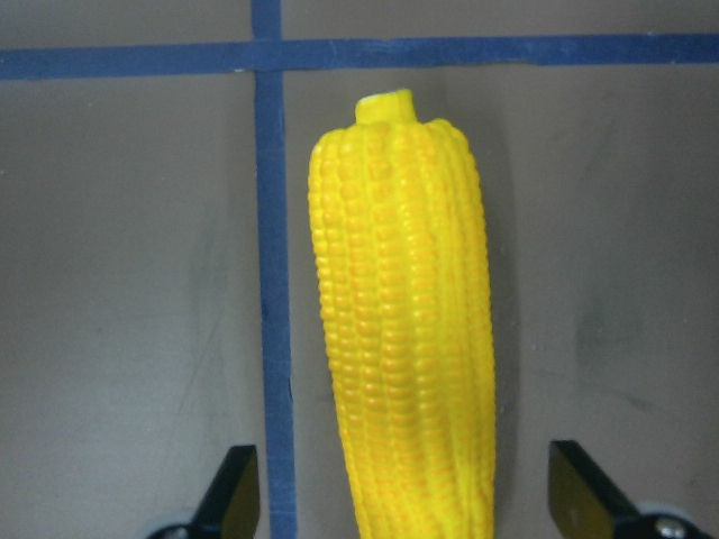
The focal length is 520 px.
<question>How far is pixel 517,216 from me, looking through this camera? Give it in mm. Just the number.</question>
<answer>180</answer>
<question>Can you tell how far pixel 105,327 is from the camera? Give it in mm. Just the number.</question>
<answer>182</answer>
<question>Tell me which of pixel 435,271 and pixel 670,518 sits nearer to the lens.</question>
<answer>pixel 670,518</answer>
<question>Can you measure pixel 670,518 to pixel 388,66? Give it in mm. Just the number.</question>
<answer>147</answer>
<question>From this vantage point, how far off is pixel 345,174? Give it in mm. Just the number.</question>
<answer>141</answer>
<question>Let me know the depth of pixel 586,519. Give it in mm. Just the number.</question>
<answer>123</answer>
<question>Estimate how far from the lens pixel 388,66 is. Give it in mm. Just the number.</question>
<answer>174</answer>
